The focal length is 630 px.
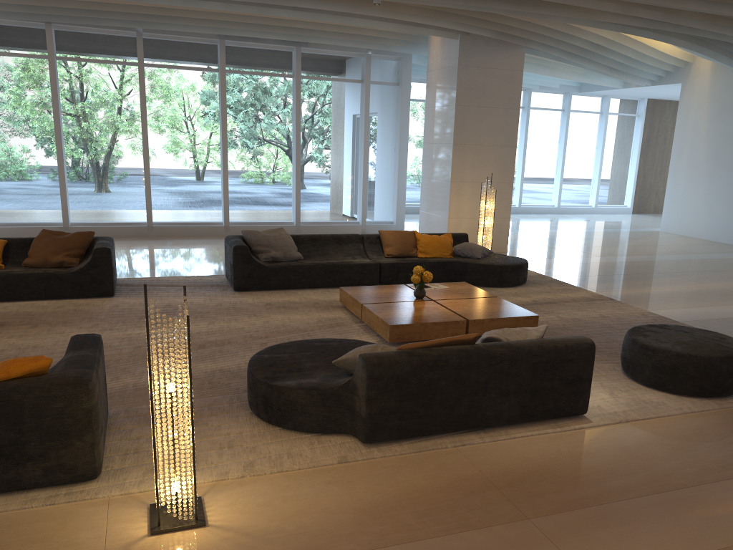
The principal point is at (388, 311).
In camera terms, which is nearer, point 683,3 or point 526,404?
point 526,404

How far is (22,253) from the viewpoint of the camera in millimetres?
7368

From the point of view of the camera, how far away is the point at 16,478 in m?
3.22

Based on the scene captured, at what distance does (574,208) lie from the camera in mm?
19421

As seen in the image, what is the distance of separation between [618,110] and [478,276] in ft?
44.4

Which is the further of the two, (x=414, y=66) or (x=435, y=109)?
(x=414, y=66)

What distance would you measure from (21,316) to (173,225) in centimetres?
571

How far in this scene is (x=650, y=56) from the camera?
45.6ft

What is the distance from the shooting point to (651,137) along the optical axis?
19760mm

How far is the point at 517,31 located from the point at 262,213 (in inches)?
226

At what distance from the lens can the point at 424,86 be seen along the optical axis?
17.0 meters

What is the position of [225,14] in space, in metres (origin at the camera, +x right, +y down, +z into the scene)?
(-2.64, -4.82, 10.31)

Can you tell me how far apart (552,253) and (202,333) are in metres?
7.58

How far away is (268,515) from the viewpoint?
318 centimetres

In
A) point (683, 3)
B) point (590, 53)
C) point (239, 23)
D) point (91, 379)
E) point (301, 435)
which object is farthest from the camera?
point (590, 53)

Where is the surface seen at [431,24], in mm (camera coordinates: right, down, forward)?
(624, -4113, 9102)

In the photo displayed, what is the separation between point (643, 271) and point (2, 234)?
35.2 ft

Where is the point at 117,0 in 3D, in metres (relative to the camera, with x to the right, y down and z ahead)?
(-4.15, -4.78, 9.74)

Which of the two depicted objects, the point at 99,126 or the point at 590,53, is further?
the point at 590,53

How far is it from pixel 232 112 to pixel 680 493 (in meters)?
10.6

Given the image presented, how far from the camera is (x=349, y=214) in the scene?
518 inches

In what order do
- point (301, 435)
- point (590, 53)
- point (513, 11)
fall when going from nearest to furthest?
point (301, 435) → point (513, 11) → point (590, 53)

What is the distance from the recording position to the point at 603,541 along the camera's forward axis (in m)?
3.08
